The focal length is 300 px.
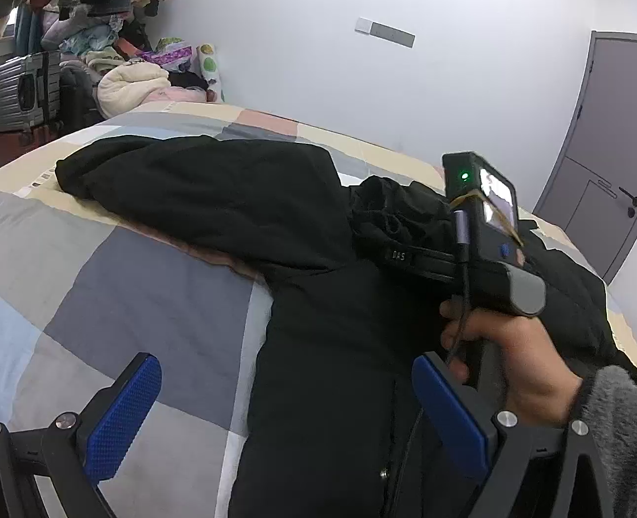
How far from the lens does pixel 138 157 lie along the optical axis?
33.3 centimetres

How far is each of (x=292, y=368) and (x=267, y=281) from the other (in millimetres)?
120

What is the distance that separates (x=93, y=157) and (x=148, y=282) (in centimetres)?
25.4

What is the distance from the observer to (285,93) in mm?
1659

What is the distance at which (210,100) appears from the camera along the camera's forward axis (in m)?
1.598

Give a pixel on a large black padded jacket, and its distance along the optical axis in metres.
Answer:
(317, 341), 0.223 metres

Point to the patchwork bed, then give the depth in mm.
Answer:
(45, 292), 205 mm

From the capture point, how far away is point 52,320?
188mm

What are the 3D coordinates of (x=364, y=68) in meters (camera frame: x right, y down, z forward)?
(0.299, -1.118, 1.528)

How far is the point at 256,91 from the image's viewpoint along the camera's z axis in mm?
1664

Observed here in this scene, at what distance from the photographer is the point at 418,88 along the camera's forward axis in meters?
1.552

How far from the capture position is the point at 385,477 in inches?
5.58

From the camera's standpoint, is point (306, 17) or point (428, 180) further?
point (306, 17)

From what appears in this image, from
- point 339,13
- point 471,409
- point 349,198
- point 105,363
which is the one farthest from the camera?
point 339,13

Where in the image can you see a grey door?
[614, 144]

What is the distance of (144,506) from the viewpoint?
0.115m

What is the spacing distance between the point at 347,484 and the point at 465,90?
1.998 meters

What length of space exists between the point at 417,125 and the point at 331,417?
6.134 feet

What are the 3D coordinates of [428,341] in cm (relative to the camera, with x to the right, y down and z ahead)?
(9.5, 7.0, 24.3)

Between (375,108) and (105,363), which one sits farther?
(375,108)

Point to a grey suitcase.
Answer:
(21, 94)
